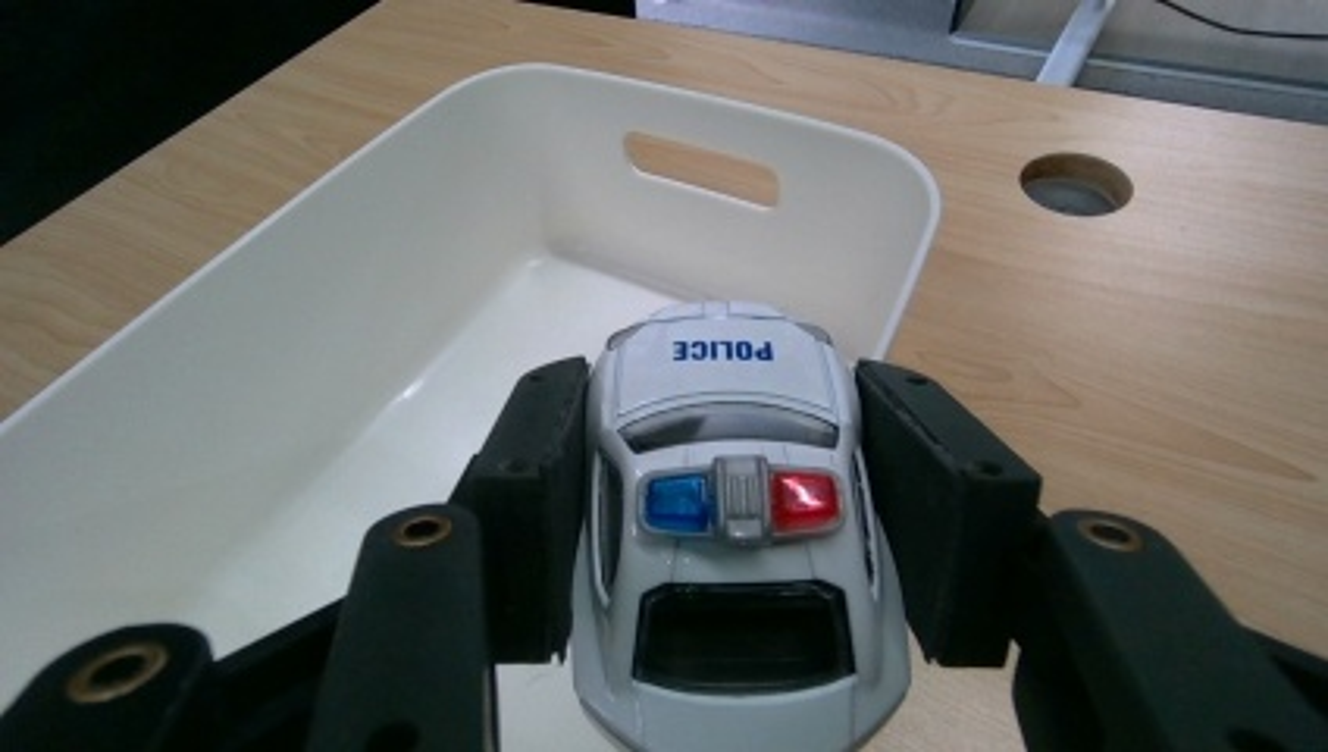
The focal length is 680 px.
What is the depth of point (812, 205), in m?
0.249
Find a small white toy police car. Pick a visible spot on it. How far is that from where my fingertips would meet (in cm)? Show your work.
Where the fingertips would meet: at (716, 415), depth ≈ 11.2 cm
Small white toy police car: at (740, 640), depth ≈ 7.8 cm
Ahead = object depth - fingertip depth = 7.8 - 11.2 = -3.4 cm
Right of the fingertips ≈ 0.0 cm
Down from the fingertips ≈ 2.4 cm
Distance = √(ahead² + right² + down²) = √((-3.4)² + 0.0² + 2.4²) = 4.2 cm
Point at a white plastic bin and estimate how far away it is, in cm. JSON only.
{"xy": [280, 415], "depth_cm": 25.6}
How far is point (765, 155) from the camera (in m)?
0.245
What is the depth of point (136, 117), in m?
0.996
